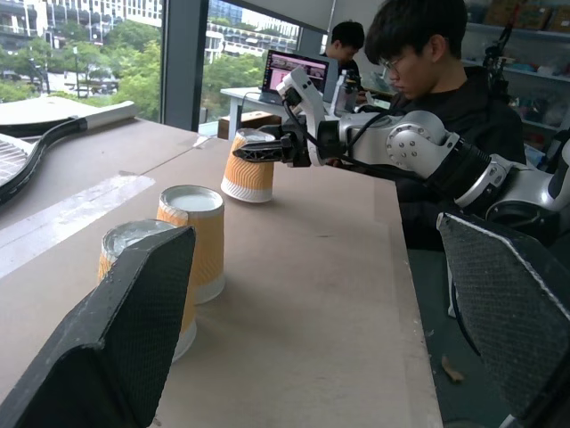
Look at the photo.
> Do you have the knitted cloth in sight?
nope
> I'm trying to tell which is farther from the camera, pixel (271,256) or the person at (445,79). Tell me briefly.
It would be the person at (445,79).
